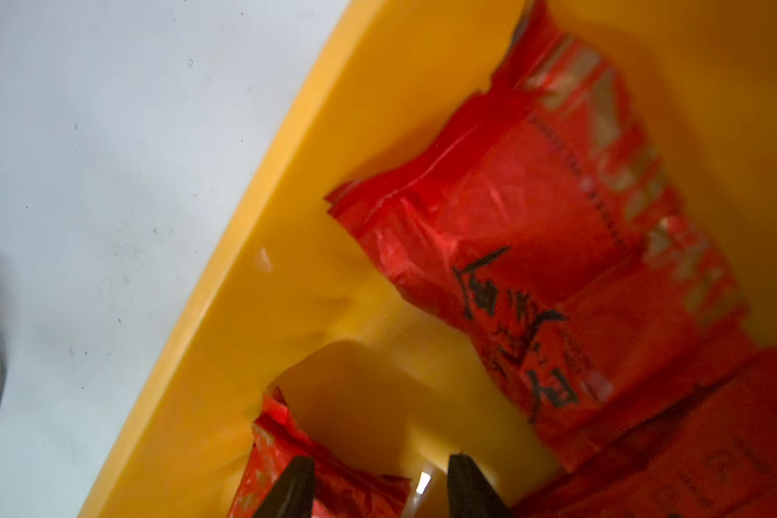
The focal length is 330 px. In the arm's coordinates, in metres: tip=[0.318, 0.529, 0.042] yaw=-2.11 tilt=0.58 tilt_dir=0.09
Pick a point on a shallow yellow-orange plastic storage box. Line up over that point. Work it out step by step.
Shallow yellow-orange plastic storage box: at (371, 360)
Where the gripper would land: (402, 437)
Offset right in the picture ≈ -0.011 m
Offset up in the picture ≈ 0.025 m
Picture right, in the arm's axes = (cos(yaw), sin(yaw)) = (cos(-2.11), sin(-2.11)) = (-0.513, -0.858)
Picture up, in the arm's axes = (-sin(yaw), cos(yaw)) = (0.858, -0.513)
Move = offset right * picture right + offset up * picture up = -0.011 * (-0.513, -0.858) + 0.025 * (0.858, -0.513) = (0.027, -0.003) m
New position = tip + move = (0.318, 0.529) + (0.027, -0.003) = (0.345, 0.526) m
Distance to move = sqrt(0.027^2 + (-0.003)^2) = 0.027 m
Lined up before the move (within 0.02 m)? 0.027 >= 0.02, so no
